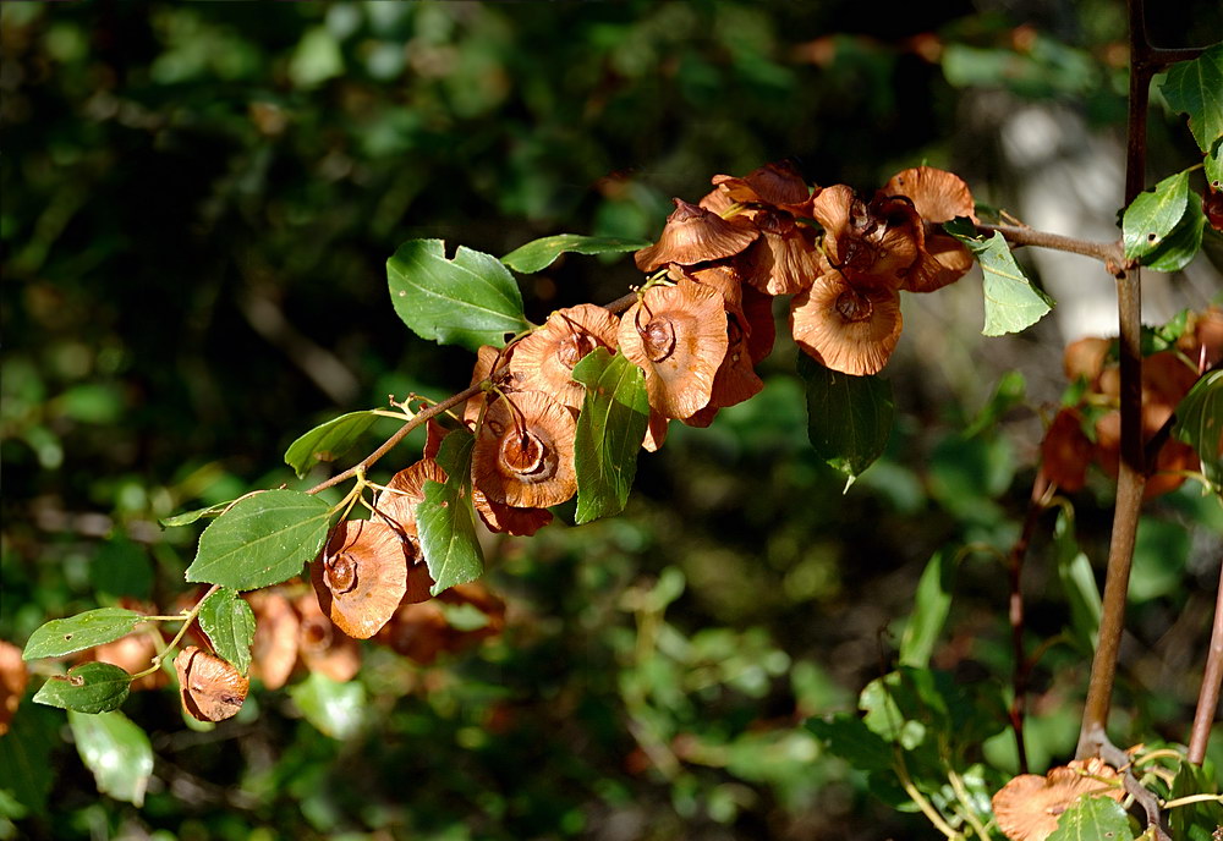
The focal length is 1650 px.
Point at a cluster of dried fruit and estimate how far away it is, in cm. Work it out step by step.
Location: (673, 355)
Edge pixels: (316, 575), (947, 174)
Apparent size = sqrt((947 - 316)**2 + (575 - 174)**2) = 748 px
Actual size ~ 13.2 cm
Distance = focal length * actual size / apparent size = 1650 * 13.2 / 748 = 29.1 cm
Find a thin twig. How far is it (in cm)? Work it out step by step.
Location: (400, 437)
Edge pixels: (307, 493), (482, 383)
Apparent size = sqrt((482 - 307)**2 + (493 - 383)**2) = 207 px
Actual size ~ 3.5 cm
Distance = focal length * actual size / apparent size = 1650 * 3.5 / 207 = 27.9 cm
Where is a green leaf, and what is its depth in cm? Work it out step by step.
Location: (608, 433)
Edge pixels: (601, 516), (615, 355)
Apparent size = sqrt((615 - 601)**2 + (516 - 355)**2) = 162 px
Actual size ~ 2.8 cm
Distance = focal length * actual size / apparent size = 1650 * 2.8 / 162 = 28.5 cm
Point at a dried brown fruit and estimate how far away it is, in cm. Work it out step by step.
Location: (676, 345)
Edge pixels: (675, 285), (678, 417)
Apparent size = sqrt((678 - 675)**2 + (417 - 285)**2) = 132 px
Actual size ~ 2.3 cm
Distance = focal length * actual size / apparent size = 1650 * 2.3 / 132 = 28.7 cm
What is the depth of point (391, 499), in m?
0.294
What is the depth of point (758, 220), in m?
0.299
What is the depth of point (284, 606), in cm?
38.1
